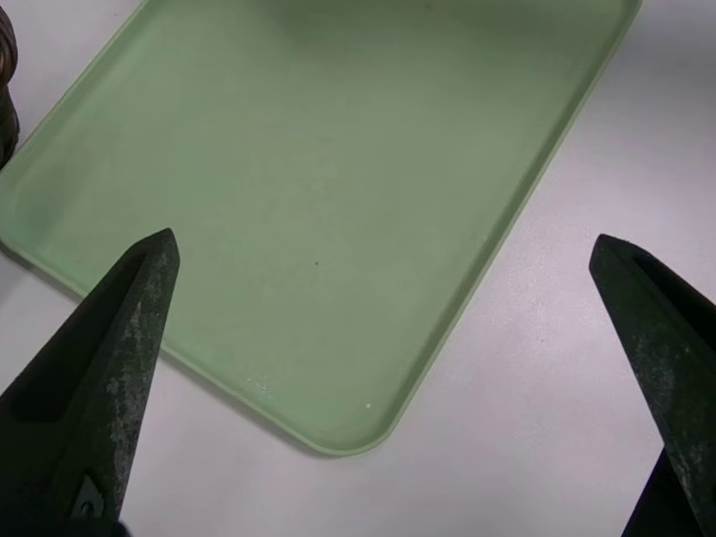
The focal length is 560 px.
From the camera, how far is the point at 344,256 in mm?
330

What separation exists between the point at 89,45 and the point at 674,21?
393mm

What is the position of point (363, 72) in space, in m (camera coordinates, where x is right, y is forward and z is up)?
(0.003, 0.357, 0.126)

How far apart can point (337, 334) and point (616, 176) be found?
20.5 cm

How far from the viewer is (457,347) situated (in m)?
0.326

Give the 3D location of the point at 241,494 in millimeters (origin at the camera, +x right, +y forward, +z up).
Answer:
(-63, 299, -123)

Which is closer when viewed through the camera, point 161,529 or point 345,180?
point 161,529

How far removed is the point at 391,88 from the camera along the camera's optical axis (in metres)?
0.356

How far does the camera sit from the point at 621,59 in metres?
0.375

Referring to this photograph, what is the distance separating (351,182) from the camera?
0.340 meters

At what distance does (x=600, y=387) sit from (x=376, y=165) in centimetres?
18.7

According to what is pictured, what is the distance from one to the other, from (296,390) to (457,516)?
0.113m

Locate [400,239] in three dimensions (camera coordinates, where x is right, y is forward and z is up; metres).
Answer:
(0.025, 0.335, 0.017)

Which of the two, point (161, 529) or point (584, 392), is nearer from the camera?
point (161, 529)

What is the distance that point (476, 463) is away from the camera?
312mm

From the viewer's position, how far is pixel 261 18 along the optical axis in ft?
1.182

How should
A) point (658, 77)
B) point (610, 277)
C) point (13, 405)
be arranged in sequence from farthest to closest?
point (658, 77)
point (610, 277)
point (13, 405)

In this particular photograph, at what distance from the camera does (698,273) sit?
34.7 cm

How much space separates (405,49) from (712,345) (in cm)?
31.3

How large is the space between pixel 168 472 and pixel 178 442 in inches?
0.63

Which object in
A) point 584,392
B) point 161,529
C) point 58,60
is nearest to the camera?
point 161,529

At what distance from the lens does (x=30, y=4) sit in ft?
1.166

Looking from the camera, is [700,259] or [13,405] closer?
[13,405]
